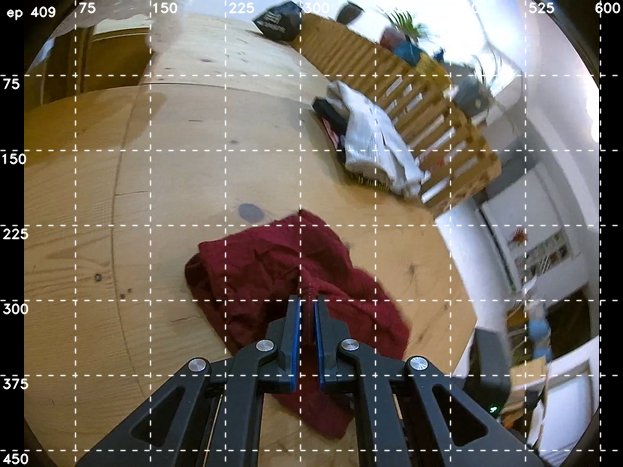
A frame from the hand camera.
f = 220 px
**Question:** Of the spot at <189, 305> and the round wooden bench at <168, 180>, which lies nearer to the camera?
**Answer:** spot at <189, 305>

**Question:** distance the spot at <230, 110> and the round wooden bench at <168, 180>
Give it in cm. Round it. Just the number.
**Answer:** 19

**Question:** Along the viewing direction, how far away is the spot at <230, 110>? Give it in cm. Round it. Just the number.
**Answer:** 31

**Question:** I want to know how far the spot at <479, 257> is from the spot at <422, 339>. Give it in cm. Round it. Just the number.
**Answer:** 419

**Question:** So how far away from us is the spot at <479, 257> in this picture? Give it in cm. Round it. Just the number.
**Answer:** 324

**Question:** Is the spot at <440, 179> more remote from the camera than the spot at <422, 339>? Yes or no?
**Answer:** Yes

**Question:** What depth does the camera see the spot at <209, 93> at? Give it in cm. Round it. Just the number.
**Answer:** 31

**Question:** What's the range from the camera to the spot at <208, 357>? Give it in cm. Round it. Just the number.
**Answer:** 15

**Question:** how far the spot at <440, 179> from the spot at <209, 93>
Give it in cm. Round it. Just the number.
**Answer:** 60

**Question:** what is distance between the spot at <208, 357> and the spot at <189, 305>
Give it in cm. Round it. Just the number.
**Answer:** 5

